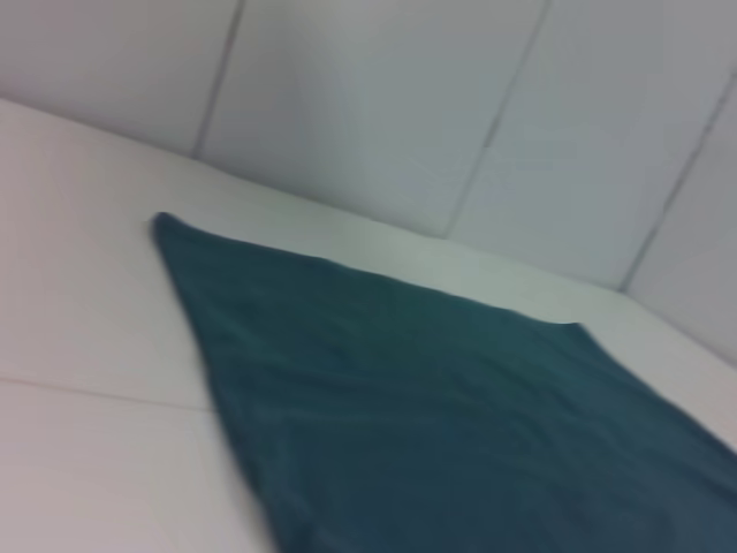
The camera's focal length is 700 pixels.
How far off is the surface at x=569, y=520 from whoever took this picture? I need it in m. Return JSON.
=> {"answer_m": 0.430}
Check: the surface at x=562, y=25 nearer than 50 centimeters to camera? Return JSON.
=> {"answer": false}
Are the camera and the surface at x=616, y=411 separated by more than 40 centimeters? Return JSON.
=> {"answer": true}
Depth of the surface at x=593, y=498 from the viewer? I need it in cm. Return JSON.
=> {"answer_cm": 46.9}
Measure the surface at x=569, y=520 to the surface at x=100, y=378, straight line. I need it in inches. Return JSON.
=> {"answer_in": 11.3}
